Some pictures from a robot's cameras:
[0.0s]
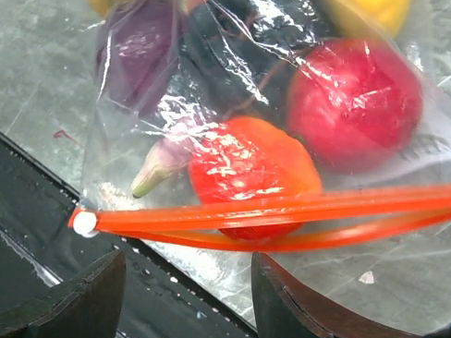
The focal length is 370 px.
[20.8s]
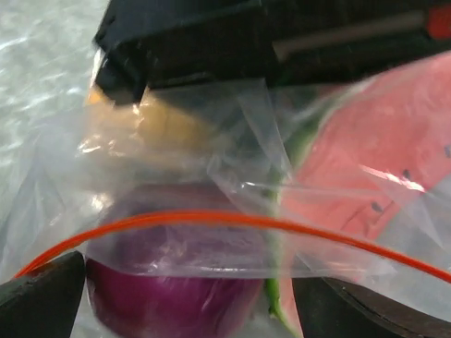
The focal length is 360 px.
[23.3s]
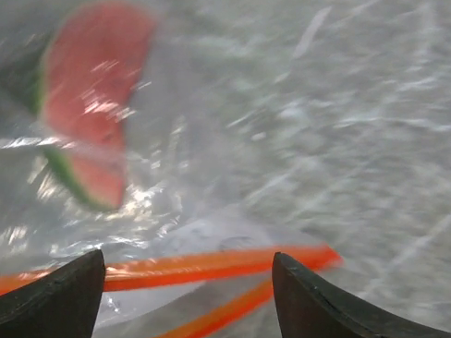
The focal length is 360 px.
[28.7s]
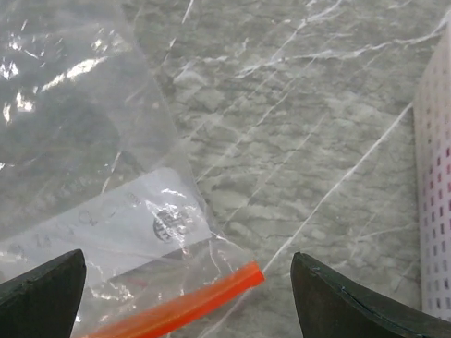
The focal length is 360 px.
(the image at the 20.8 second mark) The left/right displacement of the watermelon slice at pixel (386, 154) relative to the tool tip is 9.6cm right.
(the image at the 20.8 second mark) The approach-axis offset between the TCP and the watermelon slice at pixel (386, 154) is 5.5cm.
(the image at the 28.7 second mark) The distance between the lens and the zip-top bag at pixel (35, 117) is 26.9cm.
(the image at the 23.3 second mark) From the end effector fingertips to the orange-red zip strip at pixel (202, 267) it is 9.6cm.
